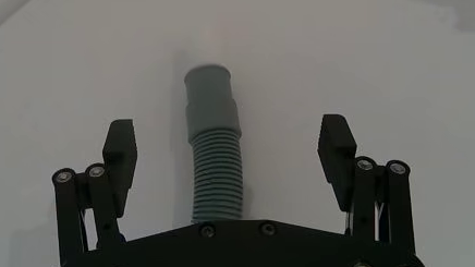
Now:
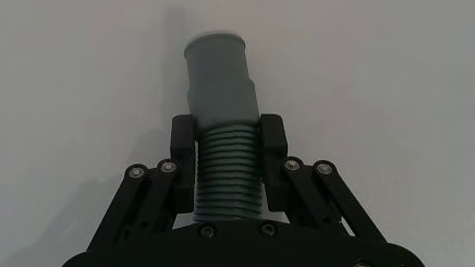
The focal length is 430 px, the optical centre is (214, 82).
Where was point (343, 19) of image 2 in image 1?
[317, 44]
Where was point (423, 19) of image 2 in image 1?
[379, 37]
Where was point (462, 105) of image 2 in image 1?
[415, 99]
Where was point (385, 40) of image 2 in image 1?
[350, 57]
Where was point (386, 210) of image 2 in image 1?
hidden
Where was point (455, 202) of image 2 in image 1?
[414, 173]
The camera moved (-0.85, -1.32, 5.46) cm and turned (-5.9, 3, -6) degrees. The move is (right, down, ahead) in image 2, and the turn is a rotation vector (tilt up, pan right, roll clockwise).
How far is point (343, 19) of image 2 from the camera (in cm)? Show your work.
Same point in image 1: (317, 44)
Lens distortion: small
Corrected for the turn = (317, 44) rotated by (5.9, -3, 6) degrees = (300, 9)
Disparity in x = 300 - 343 = -43 px
Pixels from centre = 300 - 214 = 86 px
Depth = (focal length * move right - pixels from centre * move ahead) / disparity = (430 * (-0.85) - 86 * 5.46) / (-43) = (-365.5 - 469.56) / (-43) = -835.06 / (-43) = 19.4 cm
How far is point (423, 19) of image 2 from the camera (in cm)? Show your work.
Same point in image 1: (379, 37)
Lens distortion: small
Corrected for the turn = (379, 37) rotated by (5.9, -3, 6) degrees = (362, 9)
Disparity in x = 362 - 423 = -61 px
Pixels from centre = 362 - 214 = 148 px
Depth = (focal length * move right - pixels from centre * move ahead) / disparity = (430 * (-0.85) - 148 * 5.46) / (-61) = (-365.5 - 808.08) / (-61) = -1173.58 / (-61) = 19.2 cm
